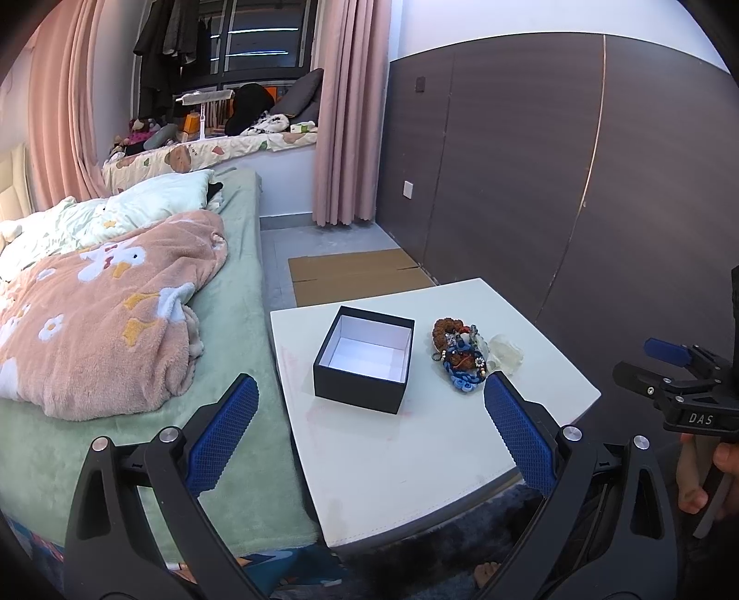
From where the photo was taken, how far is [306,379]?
13.92 inches

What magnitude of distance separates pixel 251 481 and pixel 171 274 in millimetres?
379

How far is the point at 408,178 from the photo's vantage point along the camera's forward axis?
1513 millimetres

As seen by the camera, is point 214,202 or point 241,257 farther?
point 214,202

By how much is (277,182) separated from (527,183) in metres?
1.478

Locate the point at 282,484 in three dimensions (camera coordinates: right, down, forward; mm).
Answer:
(-90, 196, 237)

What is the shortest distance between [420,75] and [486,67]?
1.714ft

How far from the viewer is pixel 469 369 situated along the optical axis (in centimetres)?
37.3

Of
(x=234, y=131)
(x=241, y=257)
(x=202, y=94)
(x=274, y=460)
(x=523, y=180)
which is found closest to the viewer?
(x=274, y=460)

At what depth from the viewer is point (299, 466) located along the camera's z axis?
0.260 meters

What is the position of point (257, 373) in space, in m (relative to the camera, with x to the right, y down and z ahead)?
(-0.154, 0.106, 0.357)

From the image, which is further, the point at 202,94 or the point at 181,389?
the point at 202,94

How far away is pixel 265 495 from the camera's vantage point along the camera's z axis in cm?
22.2

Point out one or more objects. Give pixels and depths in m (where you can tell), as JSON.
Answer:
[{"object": "white table", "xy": [416, 453], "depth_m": 0.279}, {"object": "open black box", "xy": [365, 358], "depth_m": 0.396}, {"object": "bed", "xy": [116, 416]}, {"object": "pink blanket", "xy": [102, 319]}]

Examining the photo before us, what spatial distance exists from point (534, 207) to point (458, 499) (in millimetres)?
871

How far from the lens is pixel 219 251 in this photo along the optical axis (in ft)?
1.937

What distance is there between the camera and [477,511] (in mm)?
533

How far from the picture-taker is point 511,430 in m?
0.081
